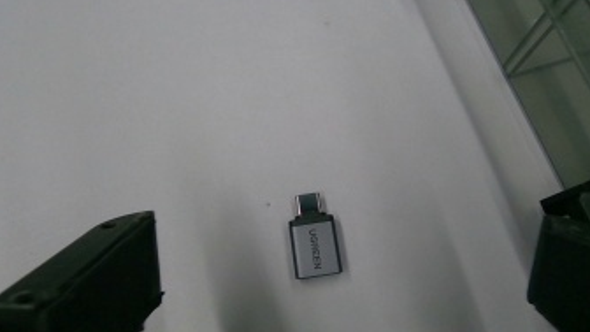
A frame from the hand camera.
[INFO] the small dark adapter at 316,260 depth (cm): 12
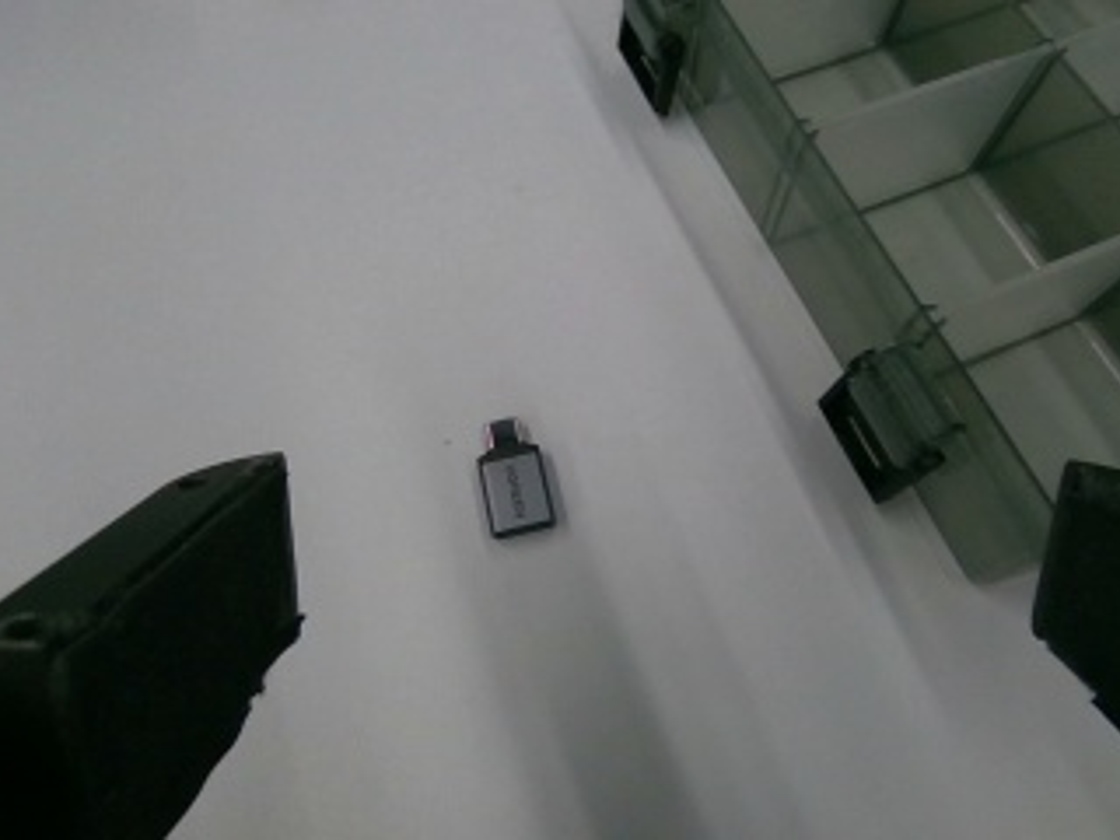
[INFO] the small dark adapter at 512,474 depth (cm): 17
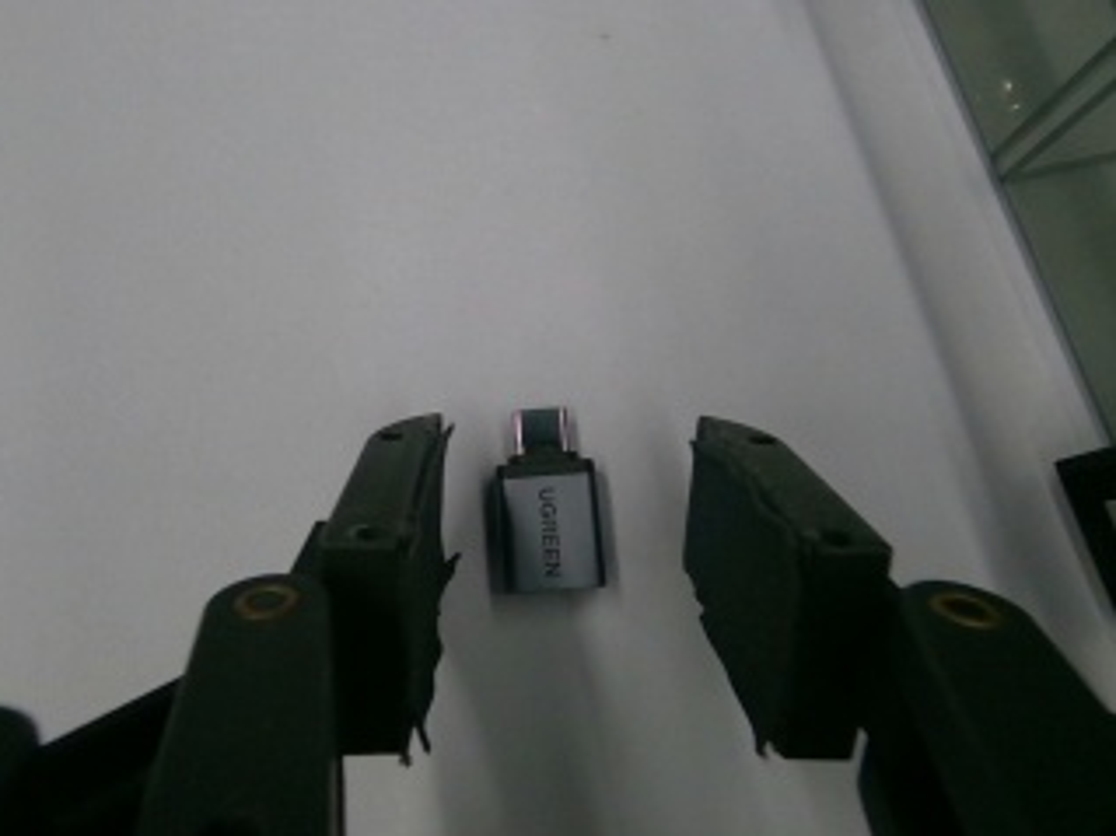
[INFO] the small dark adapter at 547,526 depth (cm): 11
